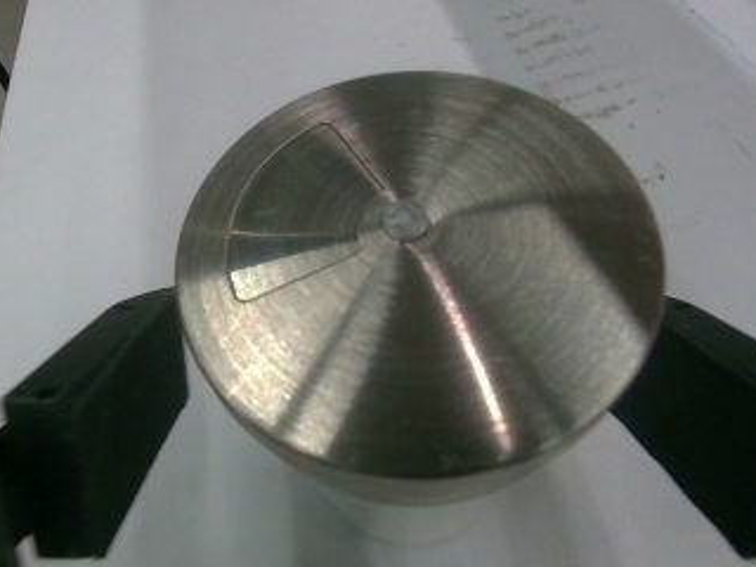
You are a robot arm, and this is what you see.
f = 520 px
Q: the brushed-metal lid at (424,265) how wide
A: It's about 6.9 cm across.
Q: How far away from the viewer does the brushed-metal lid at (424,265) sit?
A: It's roughly 7.4 cm from the lens.
